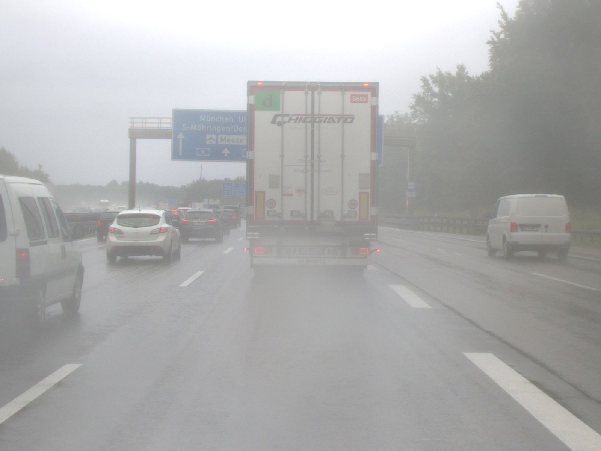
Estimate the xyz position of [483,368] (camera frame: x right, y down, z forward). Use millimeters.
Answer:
(1710, 1328, 12001)

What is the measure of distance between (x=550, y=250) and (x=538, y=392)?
88.0ft

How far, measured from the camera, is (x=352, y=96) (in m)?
25.1

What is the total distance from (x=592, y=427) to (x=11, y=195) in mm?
7920

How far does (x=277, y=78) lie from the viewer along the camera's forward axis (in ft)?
82.3

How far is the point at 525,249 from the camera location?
3722cm

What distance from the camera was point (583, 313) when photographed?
120 feet

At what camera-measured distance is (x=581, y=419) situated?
30.8 feet

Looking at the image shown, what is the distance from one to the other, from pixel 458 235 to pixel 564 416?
15.7m

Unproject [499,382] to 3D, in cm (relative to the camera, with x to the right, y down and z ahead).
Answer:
(176, 138, 1141)

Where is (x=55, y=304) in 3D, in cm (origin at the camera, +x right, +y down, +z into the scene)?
(-277, 88, 1455)

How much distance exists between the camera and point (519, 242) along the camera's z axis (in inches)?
1455

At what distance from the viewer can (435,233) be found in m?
25.1

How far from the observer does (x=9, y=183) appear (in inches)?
574

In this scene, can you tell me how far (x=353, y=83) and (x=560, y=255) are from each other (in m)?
13.8

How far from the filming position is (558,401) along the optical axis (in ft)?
33.3

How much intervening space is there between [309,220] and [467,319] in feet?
11.9

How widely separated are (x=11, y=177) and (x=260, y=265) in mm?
10948
